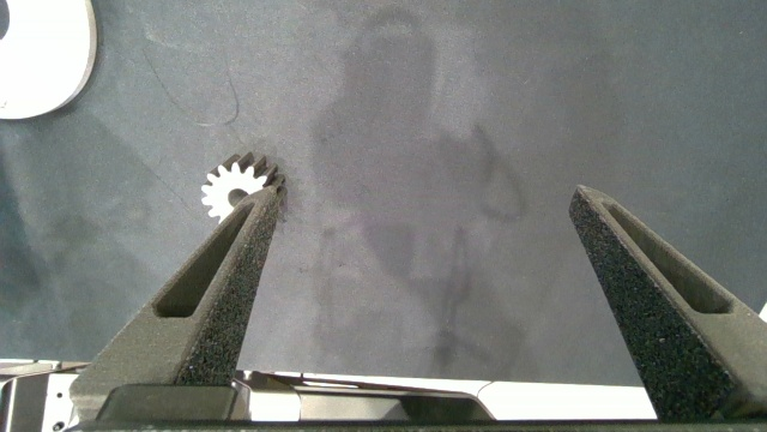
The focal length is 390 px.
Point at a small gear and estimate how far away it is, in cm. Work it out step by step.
Position in the image: (235, 184)
Opposite edges: (206, 204), (262, 159)
Size in the image = √((262 - 206)² + (204 - 159)²) = 72 px
True size ≈ 4.8 cm
Depth = focal length × true size / size in the image = 390 × 4.8 / 72 = 26.0 cm
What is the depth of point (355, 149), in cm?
27.8
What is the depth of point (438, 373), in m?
0.37
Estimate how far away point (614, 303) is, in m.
0.10
